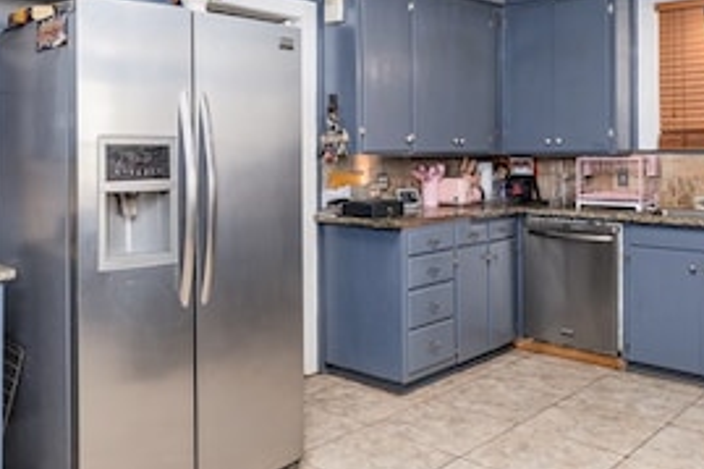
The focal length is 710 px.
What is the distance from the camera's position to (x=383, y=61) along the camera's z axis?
161 inches

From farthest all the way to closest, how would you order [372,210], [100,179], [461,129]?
[461,129], [372,210], [100,179]

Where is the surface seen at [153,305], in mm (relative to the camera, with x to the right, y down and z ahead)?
(-680, 228, 2423)

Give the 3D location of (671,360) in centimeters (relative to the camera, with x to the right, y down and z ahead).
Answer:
(179, 68, 419)

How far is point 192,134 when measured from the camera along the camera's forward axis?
7.99ft

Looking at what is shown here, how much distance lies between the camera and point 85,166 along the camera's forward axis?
2.21 m

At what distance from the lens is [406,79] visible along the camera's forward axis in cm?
426

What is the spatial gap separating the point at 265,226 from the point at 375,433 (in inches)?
49.9

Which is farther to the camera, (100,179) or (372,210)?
(372,210)

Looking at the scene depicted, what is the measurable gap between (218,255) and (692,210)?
3.23m

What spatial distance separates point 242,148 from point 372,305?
1652mm

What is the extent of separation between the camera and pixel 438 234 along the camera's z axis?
4056 mm

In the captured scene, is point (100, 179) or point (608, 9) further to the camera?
point (608, 9)

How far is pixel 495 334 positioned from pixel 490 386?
0.55 m

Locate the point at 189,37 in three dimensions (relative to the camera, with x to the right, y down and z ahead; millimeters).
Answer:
(-574, -696, 2398)

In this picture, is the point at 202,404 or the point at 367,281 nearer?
the point at 202,404

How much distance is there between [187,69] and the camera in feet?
7.89

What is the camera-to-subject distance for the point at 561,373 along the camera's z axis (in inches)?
170

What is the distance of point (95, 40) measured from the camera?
7.13ft

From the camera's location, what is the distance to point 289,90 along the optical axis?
8.95 feet

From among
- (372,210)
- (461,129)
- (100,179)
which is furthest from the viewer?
(461,129)

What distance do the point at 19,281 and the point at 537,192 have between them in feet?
12.2

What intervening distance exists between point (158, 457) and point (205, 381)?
0.29 metres
